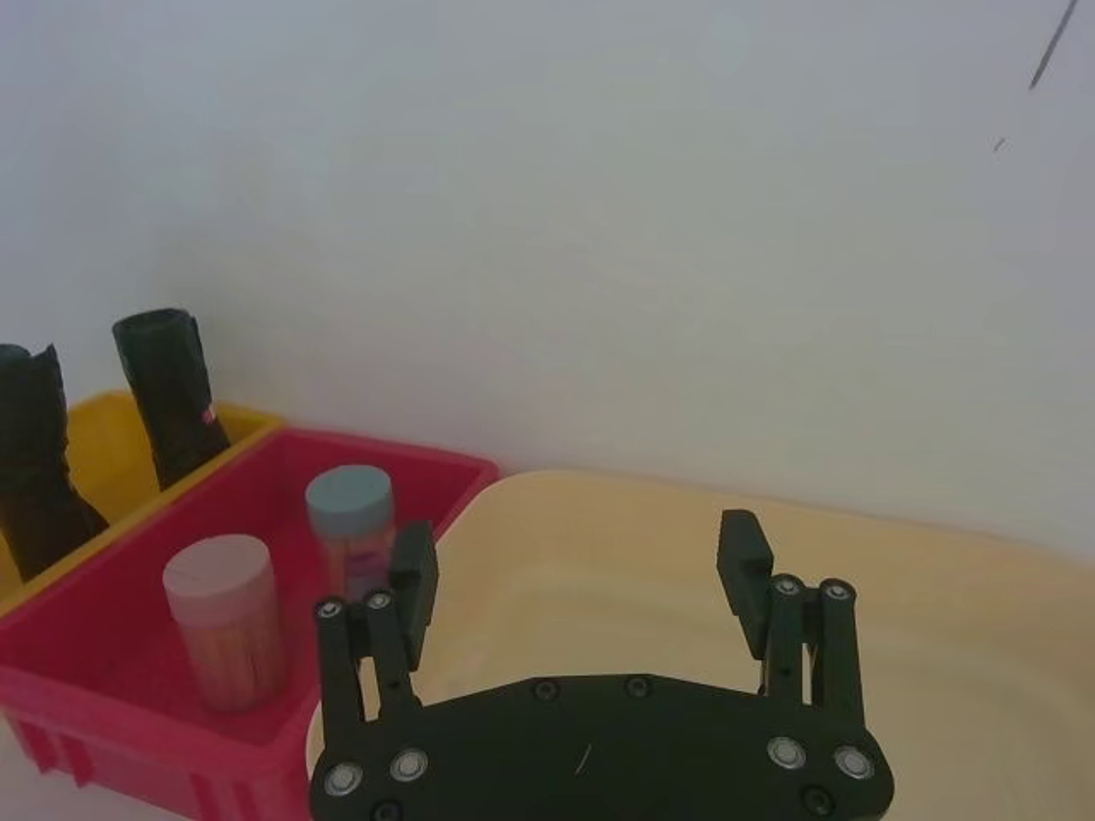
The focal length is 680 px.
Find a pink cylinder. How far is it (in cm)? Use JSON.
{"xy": [218, 582], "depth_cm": 32.3}
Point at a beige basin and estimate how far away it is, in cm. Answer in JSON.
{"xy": [575, 572], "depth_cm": 43.7}
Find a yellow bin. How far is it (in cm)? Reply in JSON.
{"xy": [108, 440], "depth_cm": 54.4}
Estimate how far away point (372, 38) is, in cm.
37.5
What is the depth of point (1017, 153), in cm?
28.7
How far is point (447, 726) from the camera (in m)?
0.11
